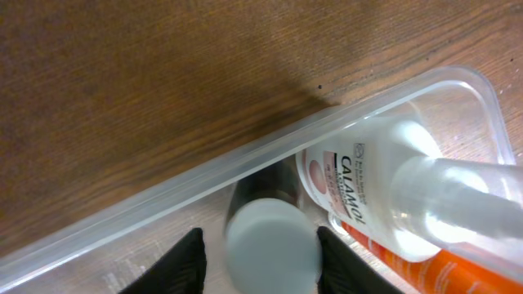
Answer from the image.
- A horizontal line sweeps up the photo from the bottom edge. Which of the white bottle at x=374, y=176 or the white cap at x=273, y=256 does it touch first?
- The white cap
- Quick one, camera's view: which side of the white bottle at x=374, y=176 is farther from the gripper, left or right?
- Right
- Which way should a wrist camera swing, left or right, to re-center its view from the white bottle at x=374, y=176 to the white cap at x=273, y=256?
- Left
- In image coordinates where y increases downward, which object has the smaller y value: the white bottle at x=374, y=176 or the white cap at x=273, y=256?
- The white bottle
